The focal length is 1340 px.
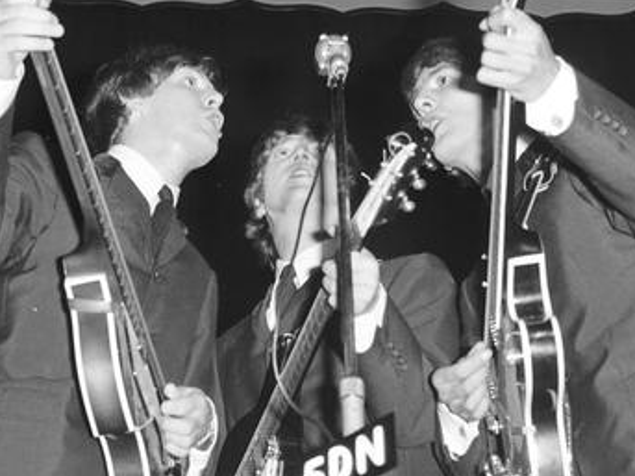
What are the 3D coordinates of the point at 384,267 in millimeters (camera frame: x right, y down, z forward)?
(146, 65, 2952)

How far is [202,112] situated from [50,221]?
606 millimetres

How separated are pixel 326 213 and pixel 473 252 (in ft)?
4.25

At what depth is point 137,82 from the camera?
299 centimetres

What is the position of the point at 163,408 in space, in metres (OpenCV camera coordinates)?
(-0.28, 0.31, 2.41)

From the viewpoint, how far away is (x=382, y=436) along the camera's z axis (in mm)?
1620

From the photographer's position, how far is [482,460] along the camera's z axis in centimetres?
247

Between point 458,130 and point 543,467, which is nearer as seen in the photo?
point 543,467

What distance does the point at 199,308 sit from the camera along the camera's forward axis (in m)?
2.66

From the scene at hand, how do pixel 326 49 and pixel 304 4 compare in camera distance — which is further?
pixel 304 4

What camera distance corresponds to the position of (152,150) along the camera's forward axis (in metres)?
2.82

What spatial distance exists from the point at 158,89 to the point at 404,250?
143 centimetres

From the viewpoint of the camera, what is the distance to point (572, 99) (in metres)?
2.03

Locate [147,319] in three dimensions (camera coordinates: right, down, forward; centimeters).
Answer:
(-32, 15, 255)

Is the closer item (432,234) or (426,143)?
(426,143)

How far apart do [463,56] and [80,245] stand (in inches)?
41.2

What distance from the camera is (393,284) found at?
292 cm

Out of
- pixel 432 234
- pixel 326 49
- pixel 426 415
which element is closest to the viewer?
pixel 326 49

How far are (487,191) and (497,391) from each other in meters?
0.41

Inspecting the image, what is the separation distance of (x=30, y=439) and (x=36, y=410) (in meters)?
0.05

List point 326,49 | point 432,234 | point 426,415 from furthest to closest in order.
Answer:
point 432,234 > point 426,415 > point 326,49

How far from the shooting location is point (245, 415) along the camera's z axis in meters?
2.86

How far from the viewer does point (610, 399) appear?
208 centimetres
